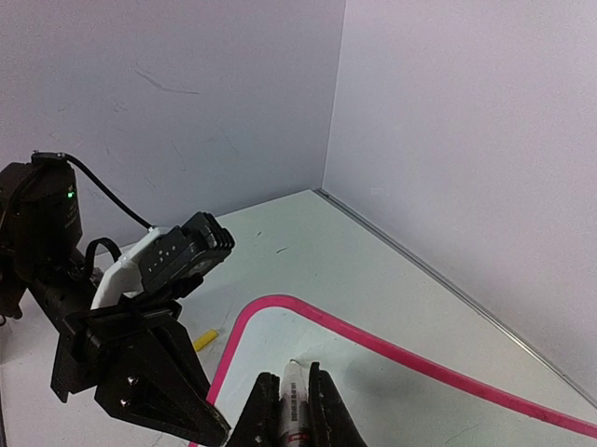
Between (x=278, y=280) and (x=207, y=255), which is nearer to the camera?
(x=207, y=255)

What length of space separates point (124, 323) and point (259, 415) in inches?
5.18

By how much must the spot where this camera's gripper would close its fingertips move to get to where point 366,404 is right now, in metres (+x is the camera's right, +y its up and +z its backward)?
(0.032, -0.032, -0.036)

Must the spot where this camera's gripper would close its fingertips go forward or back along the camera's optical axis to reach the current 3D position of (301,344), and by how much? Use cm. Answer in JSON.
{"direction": "forward", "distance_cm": 5.1}

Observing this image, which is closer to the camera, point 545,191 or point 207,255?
point 207,255

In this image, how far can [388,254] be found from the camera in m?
0.59

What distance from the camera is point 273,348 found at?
150mm

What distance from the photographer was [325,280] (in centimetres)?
52.5

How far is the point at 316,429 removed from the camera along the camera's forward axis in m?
0.06

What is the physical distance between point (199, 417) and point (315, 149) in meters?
0.67

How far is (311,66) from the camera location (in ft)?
2.02

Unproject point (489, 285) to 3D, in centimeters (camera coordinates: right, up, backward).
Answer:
(35.2, -10.9, -49.2)

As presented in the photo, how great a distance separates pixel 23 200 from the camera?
0.15 meters

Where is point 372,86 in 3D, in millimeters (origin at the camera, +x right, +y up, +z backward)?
(163, 278, -592)

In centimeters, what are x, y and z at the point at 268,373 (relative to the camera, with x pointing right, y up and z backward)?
(-0.7, -4.4, -8.8)

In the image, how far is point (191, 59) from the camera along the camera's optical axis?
18.52 inches

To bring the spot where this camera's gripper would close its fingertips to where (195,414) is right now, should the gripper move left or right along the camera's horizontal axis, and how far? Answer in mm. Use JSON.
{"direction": "left", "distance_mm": 56}

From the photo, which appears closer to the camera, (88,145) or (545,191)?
(545,191)

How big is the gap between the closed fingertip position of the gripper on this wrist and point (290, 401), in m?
0.02

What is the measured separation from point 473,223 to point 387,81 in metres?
0.31

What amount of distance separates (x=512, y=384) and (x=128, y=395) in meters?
0.49

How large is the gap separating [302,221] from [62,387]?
1.833 feet

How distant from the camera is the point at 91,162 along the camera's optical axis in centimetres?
45.8

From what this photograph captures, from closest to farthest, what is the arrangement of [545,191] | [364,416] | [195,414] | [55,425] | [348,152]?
[364,416], [195,414], [55,425], [545,191], [348,152]

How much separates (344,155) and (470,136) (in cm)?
31.5

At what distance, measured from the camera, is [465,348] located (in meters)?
0.41

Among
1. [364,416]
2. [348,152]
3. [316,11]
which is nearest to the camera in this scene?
[364,416]
